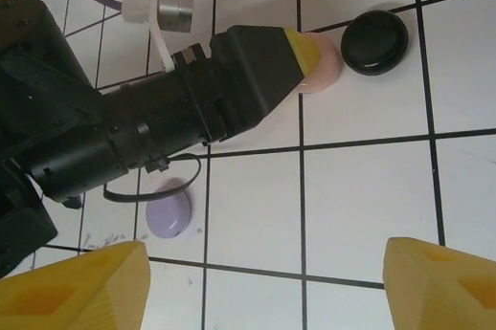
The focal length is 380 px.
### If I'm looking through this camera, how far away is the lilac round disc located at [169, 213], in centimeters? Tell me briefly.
Its depth is about 35.7 cm.

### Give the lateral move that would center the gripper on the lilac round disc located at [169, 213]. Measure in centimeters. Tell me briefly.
From here, 8.6 cm left.

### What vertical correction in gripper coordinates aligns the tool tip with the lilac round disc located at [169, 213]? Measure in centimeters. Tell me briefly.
It's 16.6 cm down.

